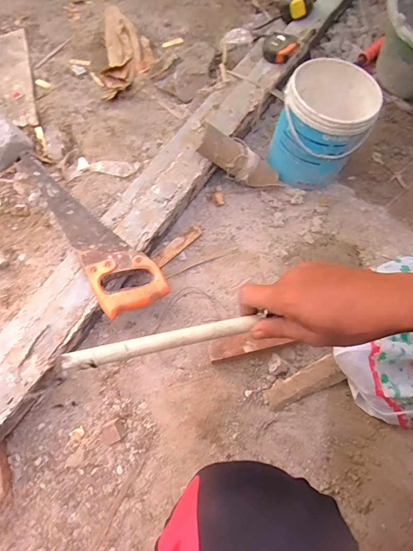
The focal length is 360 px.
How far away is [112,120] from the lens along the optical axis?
0.857 metres

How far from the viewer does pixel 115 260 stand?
628 millimetres

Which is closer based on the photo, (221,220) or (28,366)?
(28,366)

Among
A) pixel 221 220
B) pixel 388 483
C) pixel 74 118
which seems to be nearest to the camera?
pixel 388 483

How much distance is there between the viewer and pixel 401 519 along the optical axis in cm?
56.0

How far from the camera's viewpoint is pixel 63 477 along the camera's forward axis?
59.4cm

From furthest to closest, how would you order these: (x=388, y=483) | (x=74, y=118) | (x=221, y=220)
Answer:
(x=74, y=118) → (x=221, y=220) → (x=388, y=483)

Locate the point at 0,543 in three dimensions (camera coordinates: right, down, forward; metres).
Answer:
(-0.318, 0.415, 0.563)

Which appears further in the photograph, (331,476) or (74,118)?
(74,118)

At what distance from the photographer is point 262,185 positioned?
2.570 feet

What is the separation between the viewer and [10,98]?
0.902m

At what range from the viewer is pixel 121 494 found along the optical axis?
586mm

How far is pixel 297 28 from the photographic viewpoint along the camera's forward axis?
0.918 metres

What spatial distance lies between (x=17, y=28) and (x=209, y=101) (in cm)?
64.7

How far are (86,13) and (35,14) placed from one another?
0.149m

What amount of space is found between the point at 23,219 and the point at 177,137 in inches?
14.98

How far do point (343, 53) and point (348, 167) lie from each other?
424 mm

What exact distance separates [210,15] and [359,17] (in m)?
0.431

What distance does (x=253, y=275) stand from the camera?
2.313 feet

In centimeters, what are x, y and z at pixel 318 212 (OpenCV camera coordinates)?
(23.8, -13.3, 77.5)

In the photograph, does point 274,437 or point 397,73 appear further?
point 397,73

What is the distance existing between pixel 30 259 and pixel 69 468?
0.402m

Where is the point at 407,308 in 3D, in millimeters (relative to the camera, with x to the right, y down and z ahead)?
(166, 27, 300)
